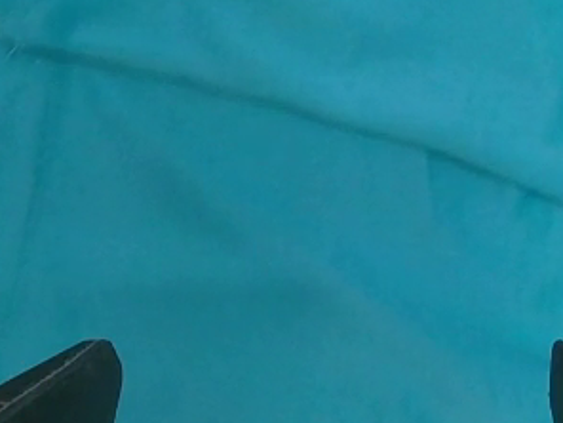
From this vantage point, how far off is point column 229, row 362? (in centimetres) approx. 25.8 centimetres
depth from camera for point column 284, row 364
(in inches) approx. 10.4 inches
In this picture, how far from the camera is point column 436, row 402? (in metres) approx. 0.283 metres
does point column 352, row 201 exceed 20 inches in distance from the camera no
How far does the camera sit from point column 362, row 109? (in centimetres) approx. 25.9 centimetres
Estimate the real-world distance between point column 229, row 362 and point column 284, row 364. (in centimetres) approx. 2.0 centimetres
